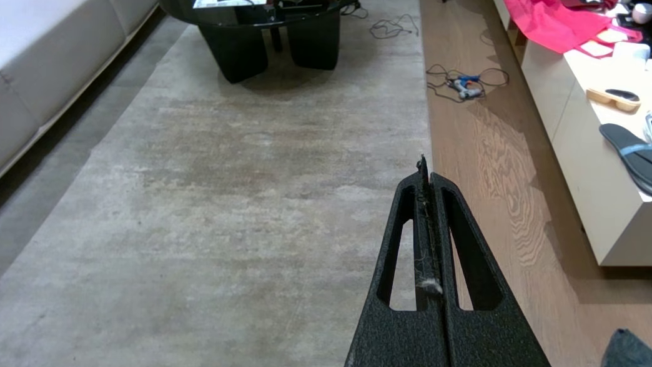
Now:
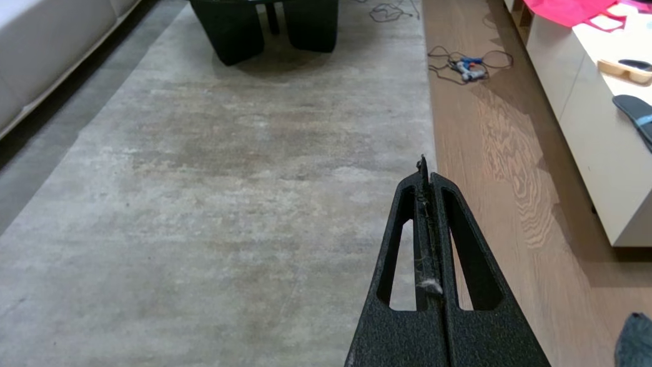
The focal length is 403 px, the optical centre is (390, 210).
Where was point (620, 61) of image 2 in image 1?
[607, 91]
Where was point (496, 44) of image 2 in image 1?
[493, 61]
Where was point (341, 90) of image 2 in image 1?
[343, 109]
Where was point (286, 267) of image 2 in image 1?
[291, 284]
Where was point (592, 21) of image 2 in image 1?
[583, 47]
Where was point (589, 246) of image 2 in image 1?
[578, 264]
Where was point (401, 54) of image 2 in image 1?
[400, 71]
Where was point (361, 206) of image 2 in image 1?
[363, 224]
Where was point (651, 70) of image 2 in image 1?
[636, 100]
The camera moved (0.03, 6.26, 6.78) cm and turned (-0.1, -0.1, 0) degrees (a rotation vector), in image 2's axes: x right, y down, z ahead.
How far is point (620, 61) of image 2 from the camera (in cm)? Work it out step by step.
Match in image 1: (607, 91)
Lens distortion: small
Corrected for the turn = (607, 91) rotated by (0.1, 0.1, 0) degrees = (608, 90)
Shift in y = 90 − 61 = 29 px
Pixels from centre = 90 − 210 = -120 px
Depth = (focal length × move down − pixels from centre × move ahead) ÷ shift = (403 × 6.26 − (-120) × 6.78) ÷ 29 = (2522.78 − (-813.6)) ÷ 29 = 3336.38 ÷ 29 = 115.0 cm
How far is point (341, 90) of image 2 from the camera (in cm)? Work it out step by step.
Match in image 1: (343, 109)
Lens distortion: small
Corrected for the turn = (343, 109) rotated by (0.1, 0.1, 0) degrees = (344, 108)
Shift in y = 108 − 90 = 18 px
Pixels from centre = 108 − 210 = -102 px
Depth = (focal length × move down − pixels from centre × move ahead) ÷ shift = (403 × 6.26 − (-102) × 6.78) ÷ 18 = (2522.78 − (-691.56)) ÷ 18 = 3214.34 ÷ 18 = 178.6 cm
